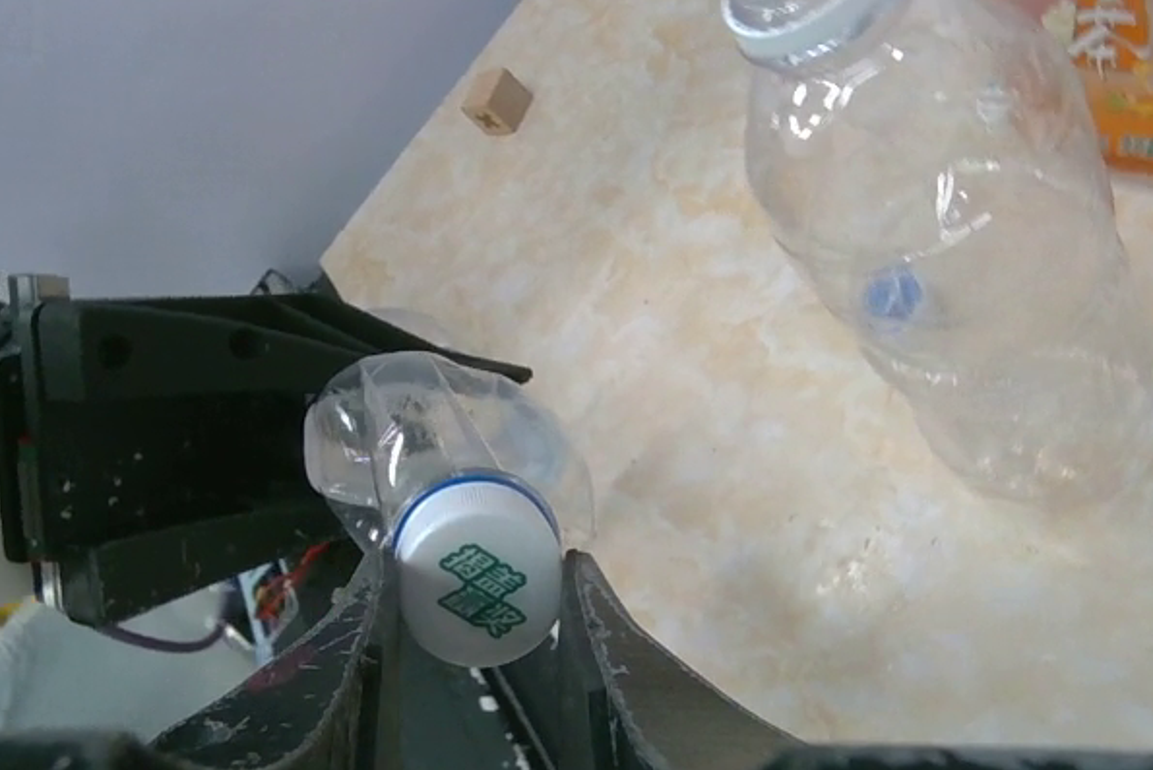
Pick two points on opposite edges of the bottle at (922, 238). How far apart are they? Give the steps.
True size ≈ 6.4 cm
Edge pixels: (804, 271), (1109, 187)
Apparent size = sqrt((1109 - 804)^2 + (271 - 187)^2) = 316 px
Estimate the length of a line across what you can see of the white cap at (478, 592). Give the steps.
True size ≈ 3.2 cm
Edge pixels: (478, 476), (478, 666)
Apparent size = 666 - 476 = 190 px
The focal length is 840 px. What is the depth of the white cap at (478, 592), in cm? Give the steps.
Distance from the camera = focal length * true size / apparent size = 840 * 3.2 / 190 = 14.1 cm
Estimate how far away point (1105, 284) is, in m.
0.187
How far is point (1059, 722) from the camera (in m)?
0.235
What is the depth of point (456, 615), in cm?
14.0
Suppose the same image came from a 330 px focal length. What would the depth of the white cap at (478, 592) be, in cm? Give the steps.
Distance from the camera = focal length * true size / apparent size = 330 * 3.2 / 190 = 5.6 cm
